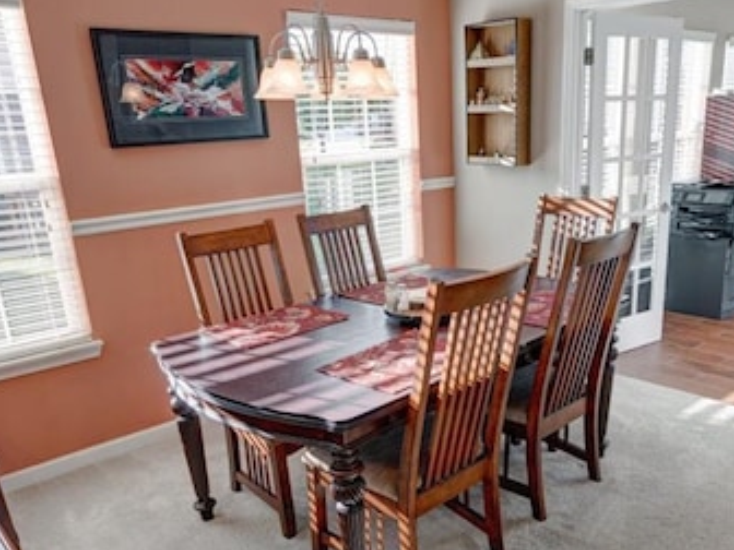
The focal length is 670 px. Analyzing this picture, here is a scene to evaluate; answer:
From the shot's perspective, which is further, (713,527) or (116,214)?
(116,214)

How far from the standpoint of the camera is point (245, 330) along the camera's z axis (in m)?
2.51

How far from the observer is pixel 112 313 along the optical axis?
322cm

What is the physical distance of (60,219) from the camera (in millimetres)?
3074

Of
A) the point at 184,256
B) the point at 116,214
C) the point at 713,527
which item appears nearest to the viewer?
the point at 713,527

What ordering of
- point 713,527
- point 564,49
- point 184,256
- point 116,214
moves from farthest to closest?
1. point 564,49
2. point 116,214
3. point 184,256
4. point 713,527

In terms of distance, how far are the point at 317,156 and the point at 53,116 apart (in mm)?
1362

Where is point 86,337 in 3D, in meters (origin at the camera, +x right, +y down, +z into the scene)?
(-1.26, 0.30, 3.18)

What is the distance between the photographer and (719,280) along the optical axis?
459 centimetres

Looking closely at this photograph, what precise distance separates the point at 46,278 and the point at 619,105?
3079 millimetres

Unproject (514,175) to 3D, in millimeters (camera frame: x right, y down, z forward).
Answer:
(930, -608, 4142)

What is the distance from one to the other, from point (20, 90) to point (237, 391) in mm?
1773

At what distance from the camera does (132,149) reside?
10.5 feet

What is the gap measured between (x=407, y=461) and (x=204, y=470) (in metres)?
1.06

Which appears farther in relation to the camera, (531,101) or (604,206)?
(531,101)

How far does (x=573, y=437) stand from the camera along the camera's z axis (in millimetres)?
3057

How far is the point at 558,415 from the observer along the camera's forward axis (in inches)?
94.4

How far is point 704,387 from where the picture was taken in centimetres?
346

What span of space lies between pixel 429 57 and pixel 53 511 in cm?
319

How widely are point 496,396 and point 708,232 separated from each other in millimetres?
3324

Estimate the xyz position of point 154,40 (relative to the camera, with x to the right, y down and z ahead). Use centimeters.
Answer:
(-92, -102, 319)

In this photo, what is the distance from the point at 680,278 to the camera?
191 inches

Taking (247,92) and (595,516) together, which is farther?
(247,92)
